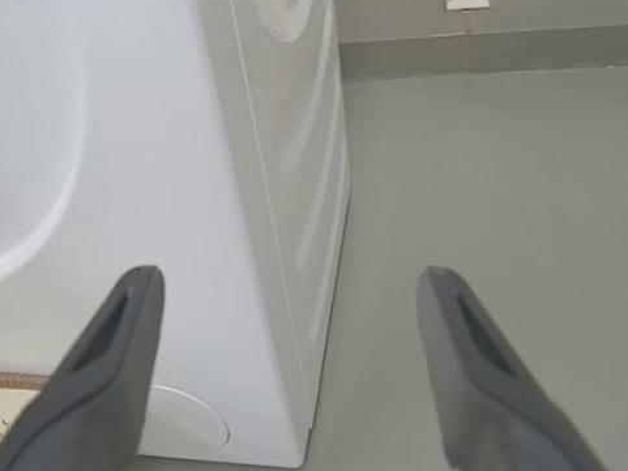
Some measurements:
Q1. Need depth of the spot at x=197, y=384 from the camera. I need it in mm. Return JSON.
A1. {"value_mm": 456}

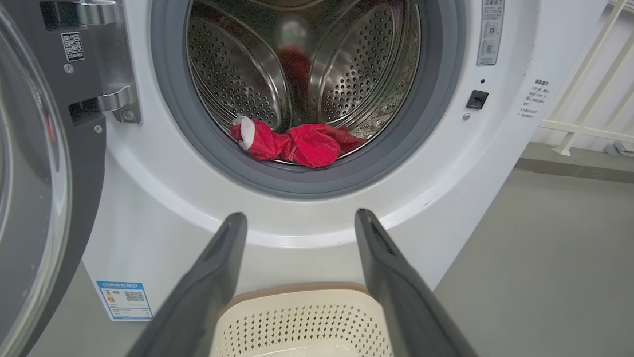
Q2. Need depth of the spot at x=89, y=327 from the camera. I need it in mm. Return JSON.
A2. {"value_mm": 436}

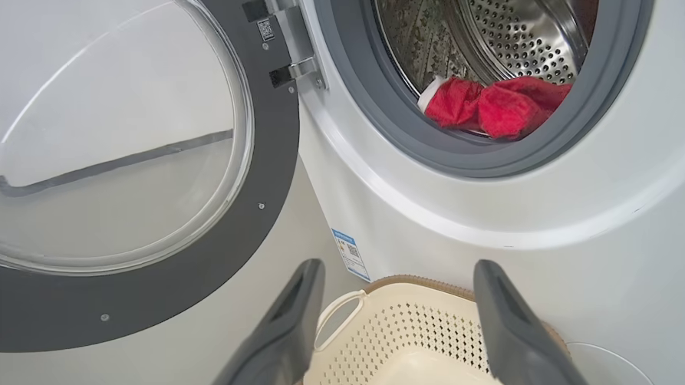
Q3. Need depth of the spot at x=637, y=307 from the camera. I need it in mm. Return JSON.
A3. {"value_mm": 281}

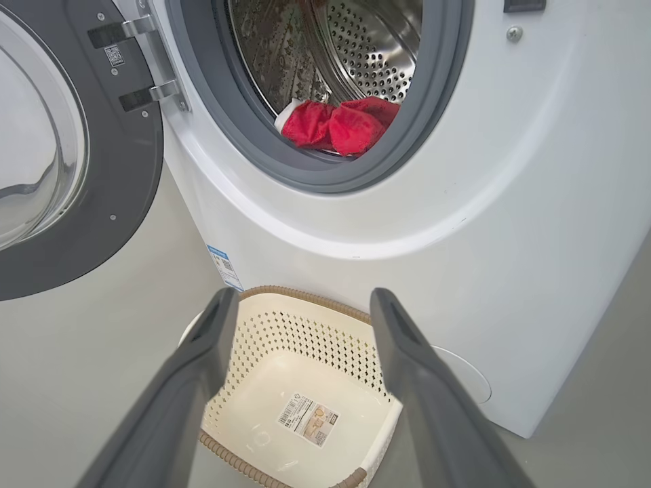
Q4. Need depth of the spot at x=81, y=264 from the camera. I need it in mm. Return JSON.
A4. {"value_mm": 435}

